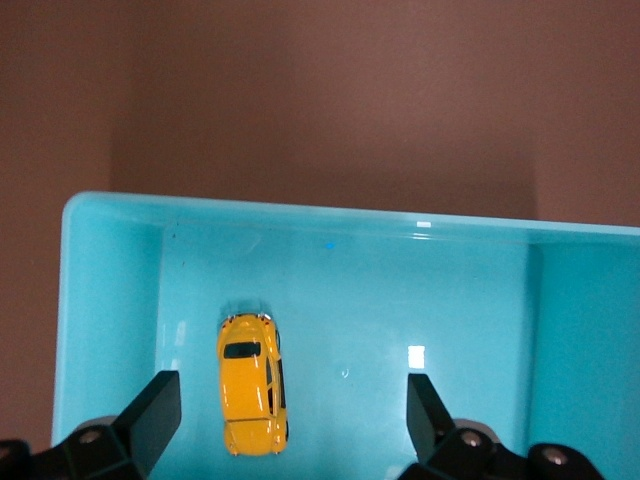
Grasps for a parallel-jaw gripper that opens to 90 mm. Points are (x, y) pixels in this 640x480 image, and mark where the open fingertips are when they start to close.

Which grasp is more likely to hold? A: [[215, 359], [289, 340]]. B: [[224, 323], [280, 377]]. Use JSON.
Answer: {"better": "A", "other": "finger_hits_object"}

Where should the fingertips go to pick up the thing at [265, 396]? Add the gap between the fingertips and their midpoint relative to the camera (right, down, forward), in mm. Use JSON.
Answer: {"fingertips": [[213, 383], [297, 378]], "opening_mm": 66, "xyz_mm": [-52, 108, 298]}

